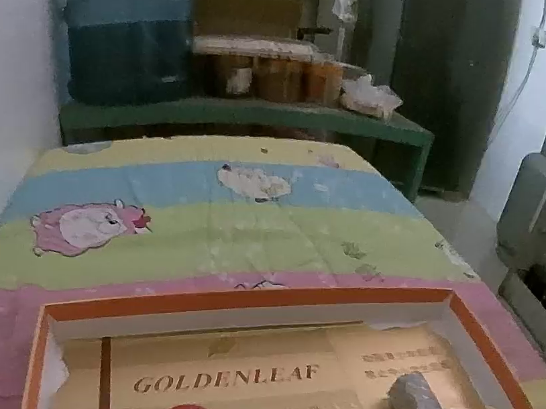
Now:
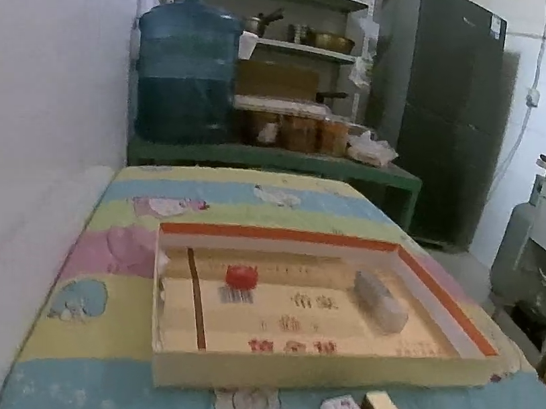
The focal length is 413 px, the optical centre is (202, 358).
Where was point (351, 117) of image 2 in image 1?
[337, 55]
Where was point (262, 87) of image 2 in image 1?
[230, 24]
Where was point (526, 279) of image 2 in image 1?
[542, 240]
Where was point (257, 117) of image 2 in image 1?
[224, 62]
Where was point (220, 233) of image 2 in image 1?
[153, 310]
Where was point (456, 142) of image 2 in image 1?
[455, 81]
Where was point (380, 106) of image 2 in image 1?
[367, 39]
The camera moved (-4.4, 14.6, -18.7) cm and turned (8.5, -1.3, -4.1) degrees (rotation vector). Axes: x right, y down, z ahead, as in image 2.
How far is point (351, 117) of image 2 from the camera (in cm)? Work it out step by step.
Same point in image 1: (337, 55)
Lens distortion: too large to triangulate
Estimated depth ≈ 177.8 cm
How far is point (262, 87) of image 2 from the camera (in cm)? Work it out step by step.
Same point in image 1: (230, 24)
Lens distortion: too large to triangulate
Estimated depth ≈ 95.7 cm
